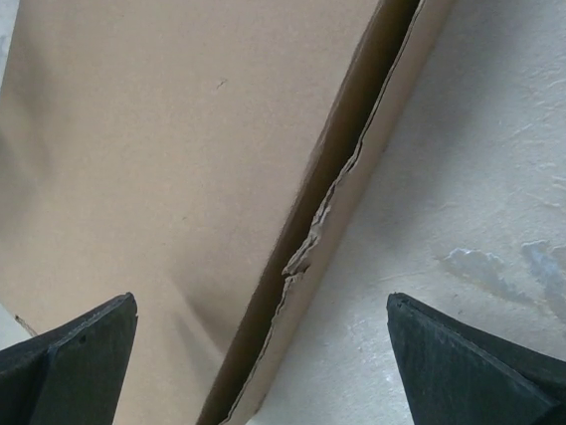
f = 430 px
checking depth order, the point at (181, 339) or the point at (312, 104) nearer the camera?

The point at (312, 104)

